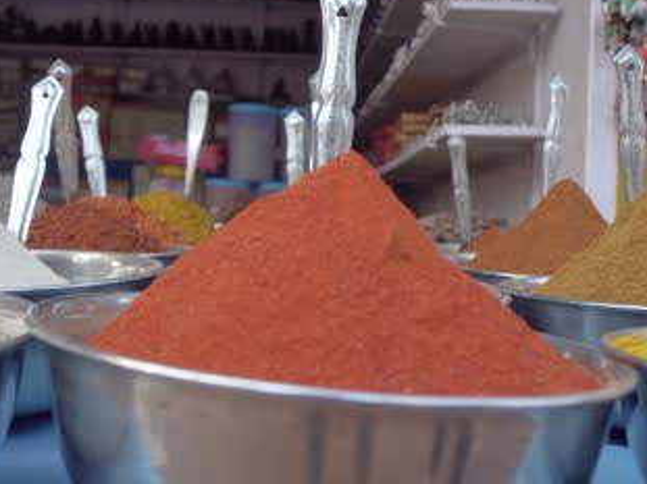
How far is the cone of spice powder located at (x=335, y=304) from me, looking through this camera? Measure in inches. 22.5
camera-to-plastic container on shelf located at (x=252, y=142) minus camera-to-spot at pixel (x=342, y=262)? Measure in inches. 105.7
What's the camera's distance to the spot at pixel (x=300, y=237)? Measure in inches. 23.6
The spot at pixel (x=281, y=219) vs the spot at pixel (x=115, y=146): is the first one farther from the camera? no
how far is it the plastic container on shelf located at (x=252, y=142) to the cone of spice powder located at (x=335, y=304)
Measure in inches. 106.8
